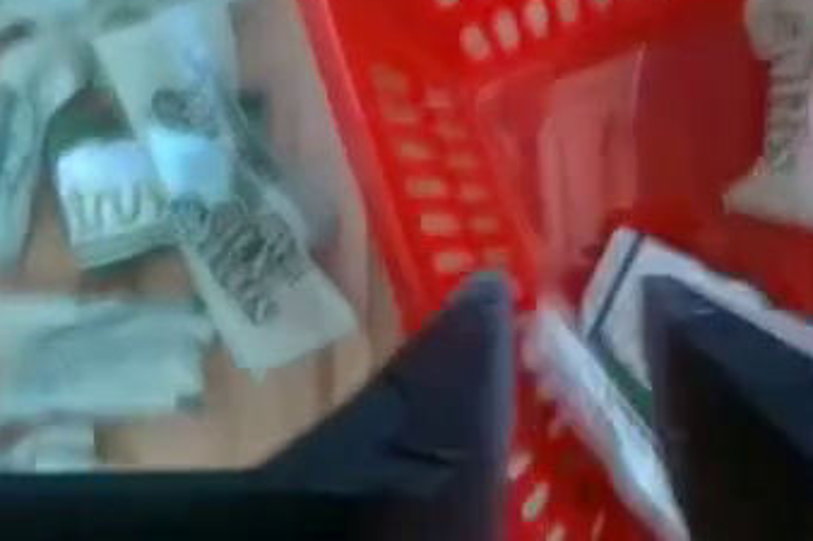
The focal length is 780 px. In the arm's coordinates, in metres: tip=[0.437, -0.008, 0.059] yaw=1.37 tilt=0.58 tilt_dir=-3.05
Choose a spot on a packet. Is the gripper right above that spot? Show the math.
Packet: at (600, 352)
Going straight down, the gripper lands at: (610, 306)
Gap right in the image ≈ -0.002 m
Gap up in the image ≈ -0.010 m
Image right, in the arm's axes = (cos(yaw), sin(yaw)) = (cos(1.37), sin(1.37)) = (0.199, 0.980)
Image up, in the arm's axes = (-sin(yaw), cos(yaw)) = (-0.980, 0.199)
Move = gap right × image right + gap up × image up = -0.002 × (0.199, 0.980) + (-0.010) × (-0.980, 0.199) = (0.009, -0.004) m
Target = tip + move = (0.437, -0.008) + (0.009, -0.004) = (0.446, -0.012) m
Length of the move = √(0.009² + (-0.004)²) = 0.010 m
Lined up (within 0.02 m)? 0.010 < 0.02, so yes
